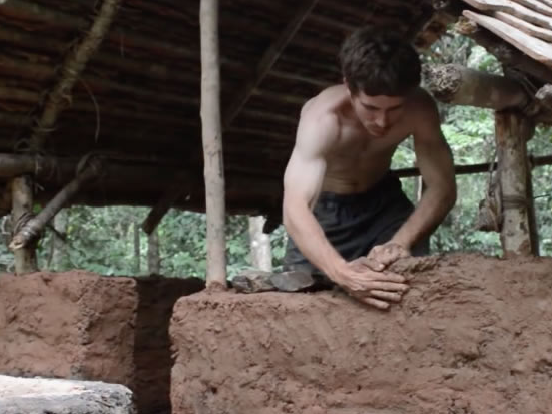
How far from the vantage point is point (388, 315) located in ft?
11.0

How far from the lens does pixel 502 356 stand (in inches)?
123

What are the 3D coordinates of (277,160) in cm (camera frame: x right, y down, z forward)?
(1, -34, 669)

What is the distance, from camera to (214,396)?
12.6ft

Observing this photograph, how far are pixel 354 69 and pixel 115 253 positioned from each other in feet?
29.3

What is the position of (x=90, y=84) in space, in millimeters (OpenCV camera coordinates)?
(-1053, -697, 5238)

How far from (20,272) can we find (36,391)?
2975 mm

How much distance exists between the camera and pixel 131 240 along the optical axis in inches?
567

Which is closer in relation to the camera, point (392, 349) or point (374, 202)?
point (392, 349)

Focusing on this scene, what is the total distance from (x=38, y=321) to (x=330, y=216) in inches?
63.8

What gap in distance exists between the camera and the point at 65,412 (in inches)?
84.5

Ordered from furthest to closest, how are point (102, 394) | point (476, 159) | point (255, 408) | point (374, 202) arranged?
point (476, 159)
point (374, 202)
point (255, 408)
point (102, 394)

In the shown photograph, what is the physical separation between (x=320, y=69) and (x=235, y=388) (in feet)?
9.28

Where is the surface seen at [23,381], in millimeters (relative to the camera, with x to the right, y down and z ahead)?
(-676, 466, 2512)

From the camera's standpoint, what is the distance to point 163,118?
581 cm

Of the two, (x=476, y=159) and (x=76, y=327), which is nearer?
(x=76, y=327)

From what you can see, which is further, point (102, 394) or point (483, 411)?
point (483, 411)

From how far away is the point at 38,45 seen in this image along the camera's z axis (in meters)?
4.91

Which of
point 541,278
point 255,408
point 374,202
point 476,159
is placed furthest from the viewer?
point 476,159

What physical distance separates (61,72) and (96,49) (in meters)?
0.27

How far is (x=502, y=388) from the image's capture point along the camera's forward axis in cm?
312

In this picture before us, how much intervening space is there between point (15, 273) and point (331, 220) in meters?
1.83

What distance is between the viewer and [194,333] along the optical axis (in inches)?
154
